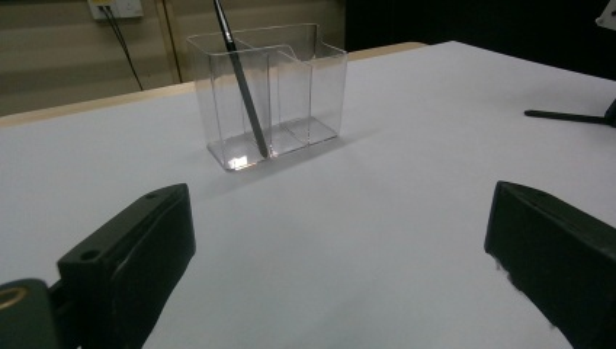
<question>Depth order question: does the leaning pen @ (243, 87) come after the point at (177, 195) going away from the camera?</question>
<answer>yes</answer>
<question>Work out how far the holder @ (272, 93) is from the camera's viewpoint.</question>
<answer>256 mm</answer>
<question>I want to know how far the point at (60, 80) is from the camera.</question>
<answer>1161 mm</answer>
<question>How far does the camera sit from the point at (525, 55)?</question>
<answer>996 mm</answer>
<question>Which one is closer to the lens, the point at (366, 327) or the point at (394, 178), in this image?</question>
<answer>the point at (366, 327)</answer>
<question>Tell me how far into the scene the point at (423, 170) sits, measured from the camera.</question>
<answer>287 mm</answer>
